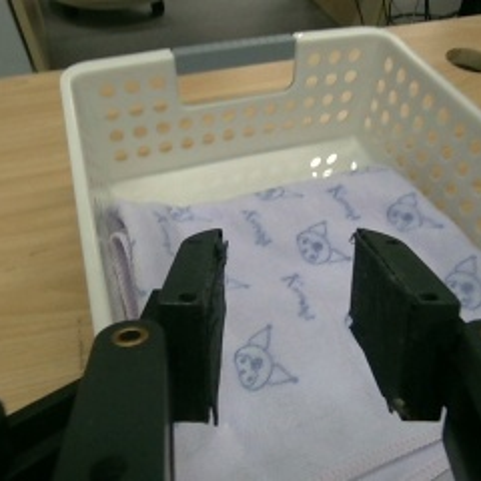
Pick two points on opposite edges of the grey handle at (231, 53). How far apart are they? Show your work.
Real span ≈ 7.8 cm
Edge pixels: (174, 61), (296, 46)
Apparent span = √((296 - 174)² + (61 - 46)²) = 123 px
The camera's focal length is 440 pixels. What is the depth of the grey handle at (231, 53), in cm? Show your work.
Depth = focal length × real span / apparent span = 440 × 7.8 / 123 = 27.9 cm
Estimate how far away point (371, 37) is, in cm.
28.6
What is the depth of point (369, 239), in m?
0.096
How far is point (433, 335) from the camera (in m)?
0.073
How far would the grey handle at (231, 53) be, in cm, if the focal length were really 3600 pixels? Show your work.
Depth = focal length × real span / apparent span = 3600 × 7.8 / 123 = 228.3 cm
